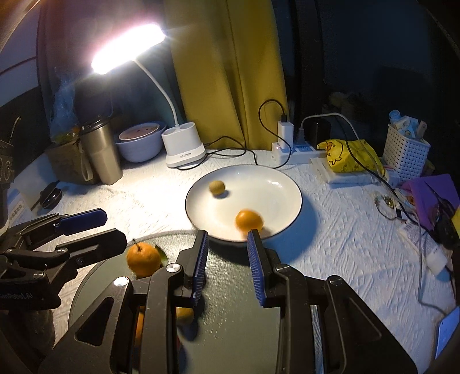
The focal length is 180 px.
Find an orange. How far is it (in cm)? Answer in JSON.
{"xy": [143, 256], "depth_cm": 17.7}
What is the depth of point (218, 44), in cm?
27.6
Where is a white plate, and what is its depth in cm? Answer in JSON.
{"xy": [262, 190], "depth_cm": 30.5}
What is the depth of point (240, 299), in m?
0.165
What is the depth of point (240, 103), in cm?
39.0
